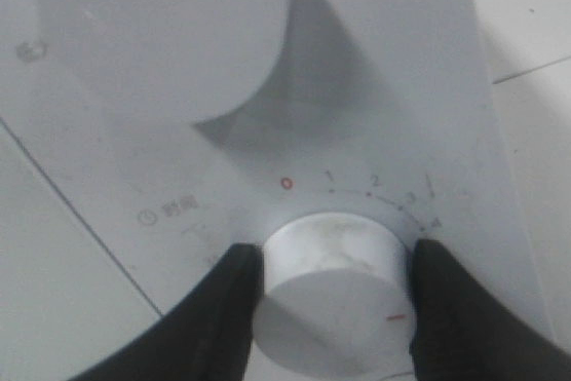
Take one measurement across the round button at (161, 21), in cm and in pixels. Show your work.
Actual size ≈ 3.6 cm
Edges: (40, 21), (287, 21)
Size in pixels = 287 - 40 = 247 px
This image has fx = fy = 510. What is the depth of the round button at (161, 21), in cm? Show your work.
Depth = focal length * actual size / size in pixels = 510 * 3.6 / 247 = 7.4 cm
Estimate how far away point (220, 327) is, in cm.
8.6
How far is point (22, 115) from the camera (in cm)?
10.3
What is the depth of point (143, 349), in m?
0.074
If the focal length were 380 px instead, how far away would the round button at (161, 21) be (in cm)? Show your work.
Depth = focal length * actual size / size in pixels = 380 * 3.6 / 247 = 5.5 cm
